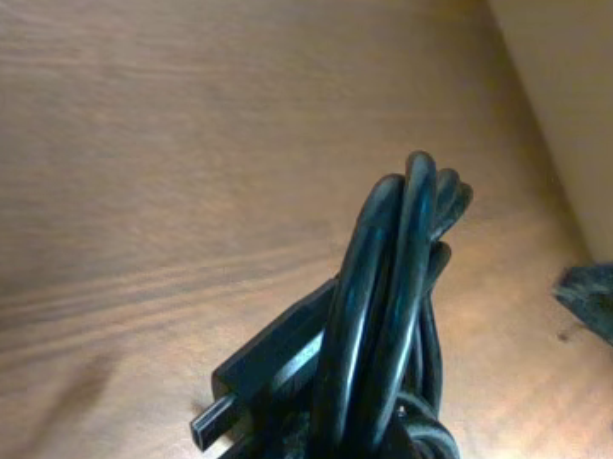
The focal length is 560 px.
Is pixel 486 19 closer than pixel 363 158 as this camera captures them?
No

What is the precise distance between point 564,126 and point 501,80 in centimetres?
12.0

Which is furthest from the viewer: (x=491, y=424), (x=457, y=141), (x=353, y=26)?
(x=457, y=141)

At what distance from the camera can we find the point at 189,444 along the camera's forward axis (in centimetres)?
34.1

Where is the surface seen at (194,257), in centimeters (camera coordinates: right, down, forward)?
(-7.5, 2.0, 38.6)

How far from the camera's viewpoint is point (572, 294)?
0.221 m

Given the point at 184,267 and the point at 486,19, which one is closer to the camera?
the point at 184,267

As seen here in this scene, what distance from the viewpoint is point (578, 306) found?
0.731 feet

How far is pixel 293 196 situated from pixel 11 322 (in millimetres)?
226

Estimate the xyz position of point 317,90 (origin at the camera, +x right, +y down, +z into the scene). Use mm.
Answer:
(12, -129, 523)

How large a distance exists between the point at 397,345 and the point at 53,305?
11.41 inches

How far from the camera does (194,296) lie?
37.7 cm

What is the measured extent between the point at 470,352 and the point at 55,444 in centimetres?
38.1

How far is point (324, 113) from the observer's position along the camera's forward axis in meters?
0.520

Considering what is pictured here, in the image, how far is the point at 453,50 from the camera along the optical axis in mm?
722

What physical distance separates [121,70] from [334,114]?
0.658 ft

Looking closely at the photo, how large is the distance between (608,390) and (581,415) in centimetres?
9.6

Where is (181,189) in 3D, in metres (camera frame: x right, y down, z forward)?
(-0.086, -0.028, 0.398)

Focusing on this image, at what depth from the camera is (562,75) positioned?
2.605 feet

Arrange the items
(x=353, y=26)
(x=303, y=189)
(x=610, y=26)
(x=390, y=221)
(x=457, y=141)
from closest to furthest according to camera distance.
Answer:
(x=390, y=221) → (x=303, y=189) → (x=353, y=26) → (x=457, y=141) → (x=610, y=26)

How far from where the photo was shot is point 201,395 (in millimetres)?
357

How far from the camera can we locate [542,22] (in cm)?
80.7

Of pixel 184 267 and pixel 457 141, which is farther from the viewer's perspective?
pixel 457 141
